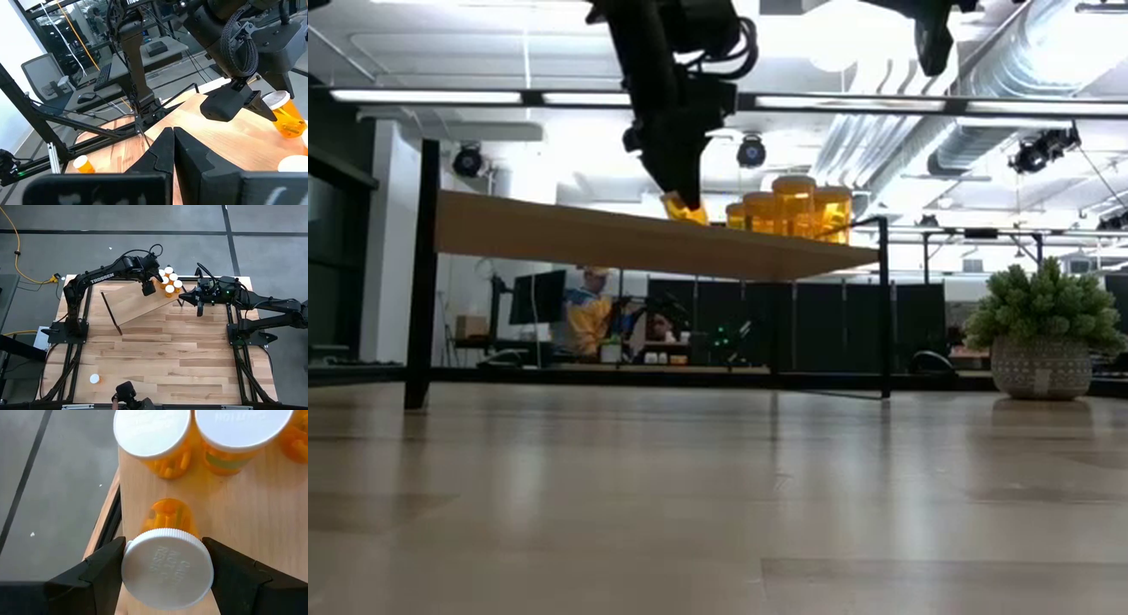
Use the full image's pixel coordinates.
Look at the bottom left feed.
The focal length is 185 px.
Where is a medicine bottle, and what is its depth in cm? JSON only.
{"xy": [167, 564], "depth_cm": 8.4}
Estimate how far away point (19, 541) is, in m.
1.358
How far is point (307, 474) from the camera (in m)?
0.129
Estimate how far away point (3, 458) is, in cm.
142.1
